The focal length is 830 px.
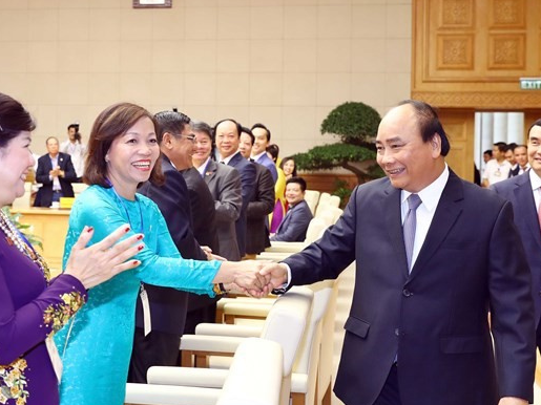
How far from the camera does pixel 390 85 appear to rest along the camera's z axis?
1431cm

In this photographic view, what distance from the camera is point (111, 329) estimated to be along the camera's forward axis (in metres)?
2.60

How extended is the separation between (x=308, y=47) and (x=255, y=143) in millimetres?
6215

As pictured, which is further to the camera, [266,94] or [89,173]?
[266,94]

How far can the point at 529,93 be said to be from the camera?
13.9 m

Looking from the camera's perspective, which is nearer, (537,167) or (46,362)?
(46,362)

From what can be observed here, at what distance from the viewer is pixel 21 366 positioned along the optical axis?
6.55 feet

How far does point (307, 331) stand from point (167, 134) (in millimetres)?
1515

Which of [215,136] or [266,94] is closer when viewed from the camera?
[215,136]

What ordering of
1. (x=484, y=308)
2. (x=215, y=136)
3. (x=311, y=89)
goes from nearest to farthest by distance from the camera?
(x=484, y=308)
(x=215, y=136)
(x=311, y=89)

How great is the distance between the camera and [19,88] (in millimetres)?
15194

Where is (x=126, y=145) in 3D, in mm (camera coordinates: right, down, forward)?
(-478, -190, 2746)

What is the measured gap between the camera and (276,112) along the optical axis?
14.6m

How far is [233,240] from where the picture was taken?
5.54m

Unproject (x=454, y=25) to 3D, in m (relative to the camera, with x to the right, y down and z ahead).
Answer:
(3.10, -2.98, 14.06)

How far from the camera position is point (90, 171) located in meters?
2.75

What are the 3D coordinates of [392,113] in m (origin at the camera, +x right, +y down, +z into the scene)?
(0.38, -0.28, 2.59)

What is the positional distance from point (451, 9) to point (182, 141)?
436 inches

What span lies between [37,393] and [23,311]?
0.83 ft

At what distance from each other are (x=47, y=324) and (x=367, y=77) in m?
12.9

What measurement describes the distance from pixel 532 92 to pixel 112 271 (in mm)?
12816

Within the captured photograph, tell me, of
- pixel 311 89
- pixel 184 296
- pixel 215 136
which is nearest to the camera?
pixel 184 296

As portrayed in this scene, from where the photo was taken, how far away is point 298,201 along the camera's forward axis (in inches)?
327
